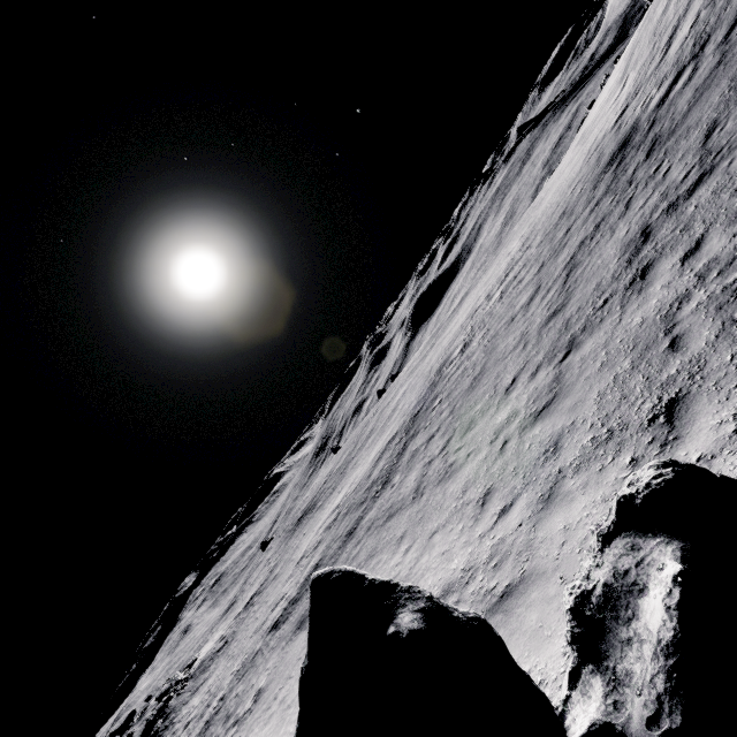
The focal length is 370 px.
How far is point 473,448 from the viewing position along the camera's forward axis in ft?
34.1

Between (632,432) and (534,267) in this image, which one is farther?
(534,267)

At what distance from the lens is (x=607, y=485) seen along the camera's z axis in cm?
513

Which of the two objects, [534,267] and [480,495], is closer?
[480,495]

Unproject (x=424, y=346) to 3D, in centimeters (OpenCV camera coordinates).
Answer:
(588, -236, 3878)

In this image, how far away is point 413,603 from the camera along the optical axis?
10.8 feet

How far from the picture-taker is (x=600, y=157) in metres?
15.9

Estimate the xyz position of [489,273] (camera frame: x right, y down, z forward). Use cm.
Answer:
(890, -696, 2700)

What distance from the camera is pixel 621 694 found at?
2564mm

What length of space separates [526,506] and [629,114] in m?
17.7

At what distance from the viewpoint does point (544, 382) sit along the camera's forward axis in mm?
8906

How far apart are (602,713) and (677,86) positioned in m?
17.0

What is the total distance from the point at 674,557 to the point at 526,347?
9113 millimetres

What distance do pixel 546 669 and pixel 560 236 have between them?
49.4 feet

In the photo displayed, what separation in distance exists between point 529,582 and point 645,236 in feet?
26.5

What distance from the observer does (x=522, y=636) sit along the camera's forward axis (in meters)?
4.56

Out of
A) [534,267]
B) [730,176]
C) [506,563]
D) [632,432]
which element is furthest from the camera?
[534,267]

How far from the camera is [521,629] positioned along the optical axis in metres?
4.65

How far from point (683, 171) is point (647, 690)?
1069 cm

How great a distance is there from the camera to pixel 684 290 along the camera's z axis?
624 cm

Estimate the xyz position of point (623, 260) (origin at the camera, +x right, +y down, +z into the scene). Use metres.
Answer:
(6.11, -2.58, 8.82)

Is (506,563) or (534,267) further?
(534,267)

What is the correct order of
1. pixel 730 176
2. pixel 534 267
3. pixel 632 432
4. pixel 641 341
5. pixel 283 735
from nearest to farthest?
pixel 632 432 < pixel 641 341 < pixel 730 176 < pixel 283 735 < pixel 534 267
